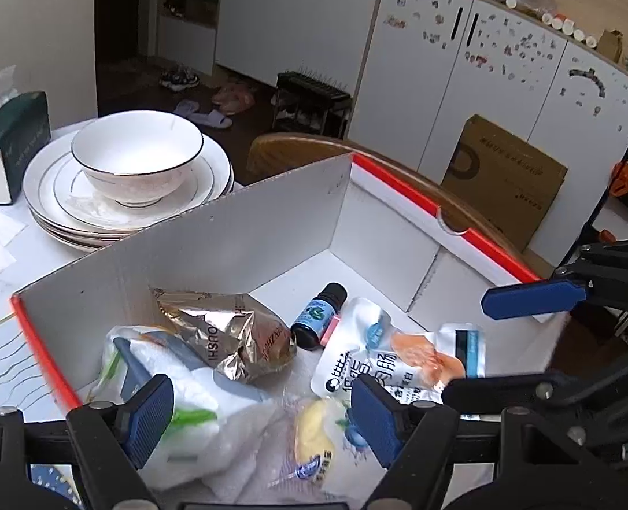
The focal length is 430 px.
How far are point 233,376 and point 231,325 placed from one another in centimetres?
3.6

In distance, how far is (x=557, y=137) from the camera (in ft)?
4.845

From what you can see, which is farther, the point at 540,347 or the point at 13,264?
the point at 13,264

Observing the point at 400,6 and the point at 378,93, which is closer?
the point at 400,6

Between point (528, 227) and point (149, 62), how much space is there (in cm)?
261.2

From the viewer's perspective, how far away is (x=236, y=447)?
205 mm

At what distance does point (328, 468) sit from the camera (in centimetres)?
21.0

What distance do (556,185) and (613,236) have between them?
345mm

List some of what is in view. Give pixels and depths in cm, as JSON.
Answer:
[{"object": "silver sausage pouch", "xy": [390, 363], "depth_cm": 27.2}, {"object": "blue label", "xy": [317, 314], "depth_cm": 32.3}, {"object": "crumpled gold foil packet", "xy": [228, 340], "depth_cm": 25.4}]

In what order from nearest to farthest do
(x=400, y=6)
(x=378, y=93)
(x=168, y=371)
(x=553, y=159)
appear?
(x=168, y=371)
(x=553, y=159)
(x=400, y=6)
(x=378, y=93)

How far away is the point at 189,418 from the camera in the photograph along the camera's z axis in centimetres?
18.8

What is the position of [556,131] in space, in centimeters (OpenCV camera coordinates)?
(96.7, -49.1, 147.0)

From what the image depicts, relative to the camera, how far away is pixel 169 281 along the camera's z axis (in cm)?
27.1

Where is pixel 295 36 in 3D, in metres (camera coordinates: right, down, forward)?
(-0.070, -1.115, 2.014)

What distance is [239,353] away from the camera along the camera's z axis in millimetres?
249

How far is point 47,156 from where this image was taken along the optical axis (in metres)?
0.365

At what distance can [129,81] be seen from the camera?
2441mm

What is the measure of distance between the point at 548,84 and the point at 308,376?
5.333ft
